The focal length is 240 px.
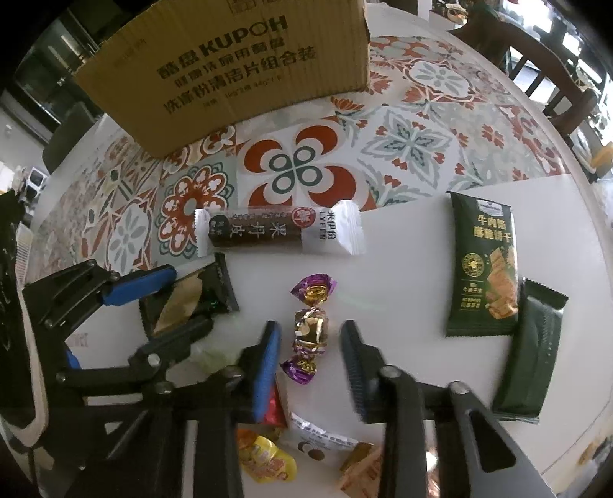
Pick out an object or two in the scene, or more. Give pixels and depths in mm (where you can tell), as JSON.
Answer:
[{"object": "clear wrapper", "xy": [280, 232]}, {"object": "dark green packet", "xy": [533, 353]}, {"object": "green biscuit packet", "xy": [487, 268], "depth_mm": 106}]

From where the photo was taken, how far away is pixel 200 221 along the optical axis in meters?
0.145

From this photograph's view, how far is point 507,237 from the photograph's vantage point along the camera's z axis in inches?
4.18

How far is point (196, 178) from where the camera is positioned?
178 millimetres

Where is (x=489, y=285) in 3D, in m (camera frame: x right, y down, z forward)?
(0.101, 0.012, 0.105)

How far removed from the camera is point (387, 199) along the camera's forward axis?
141 mm

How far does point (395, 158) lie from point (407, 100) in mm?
79

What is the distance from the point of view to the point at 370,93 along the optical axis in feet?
0.559

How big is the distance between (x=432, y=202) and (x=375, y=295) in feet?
0.235

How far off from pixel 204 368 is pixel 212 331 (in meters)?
0.025

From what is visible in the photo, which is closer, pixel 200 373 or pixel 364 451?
pixel 364 451

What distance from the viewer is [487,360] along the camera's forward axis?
0.103 metres

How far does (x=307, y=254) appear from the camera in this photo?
141mm

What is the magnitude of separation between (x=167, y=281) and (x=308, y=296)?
4.10 inches

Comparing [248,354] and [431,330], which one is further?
[431,330]

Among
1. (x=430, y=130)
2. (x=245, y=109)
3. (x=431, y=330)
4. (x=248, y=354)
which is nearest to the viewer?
(x=248, y=354)

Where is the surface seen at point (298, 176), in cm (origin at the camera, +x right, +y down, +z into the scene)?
(-0.8, -6.1, 15.7)

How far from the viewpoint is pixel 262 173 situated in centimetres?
16.4
